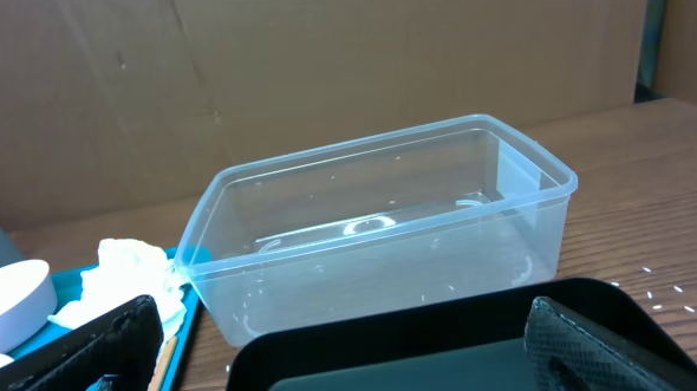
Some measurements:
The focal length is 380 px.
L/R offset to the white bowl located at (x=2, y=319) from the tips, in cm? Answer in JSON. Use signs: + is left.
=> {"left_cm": 31.2}
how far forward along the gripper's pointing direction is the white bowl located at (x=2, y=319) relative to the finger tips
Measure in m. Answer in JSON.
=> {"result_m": 0.189}
